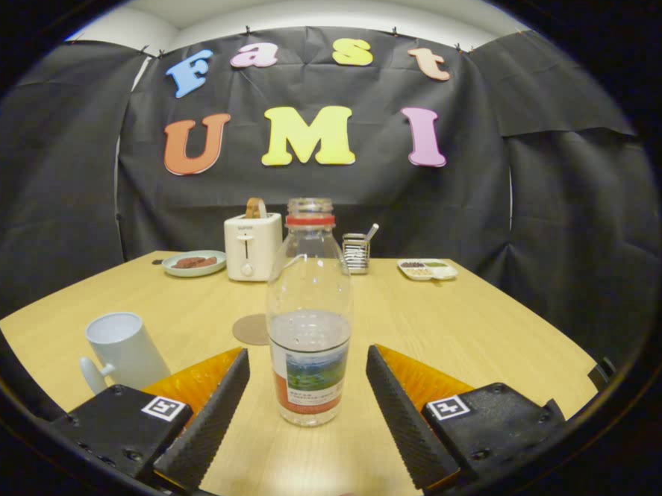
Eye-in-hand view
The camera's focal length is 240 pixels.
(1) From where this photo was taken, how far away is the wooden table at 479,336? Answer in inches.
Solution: Approximately 13.2 in
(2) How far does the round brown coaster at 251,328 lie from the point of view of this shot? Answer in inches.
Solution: Approximately 14.1 in
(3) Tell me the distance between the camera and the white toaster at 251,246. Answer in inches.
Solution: Approximately 21.4 in
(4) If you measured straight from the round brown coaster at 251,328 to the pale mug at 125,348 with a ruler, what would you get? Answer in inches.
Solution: Approximately 8.7 in
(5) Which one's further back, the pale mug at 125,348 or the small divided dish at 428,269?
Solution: The small divided dish
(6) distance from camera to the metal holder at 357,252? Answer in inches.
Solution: Approximately 26.0 in
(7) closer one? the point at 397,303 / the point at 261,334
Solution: The point at 261,334
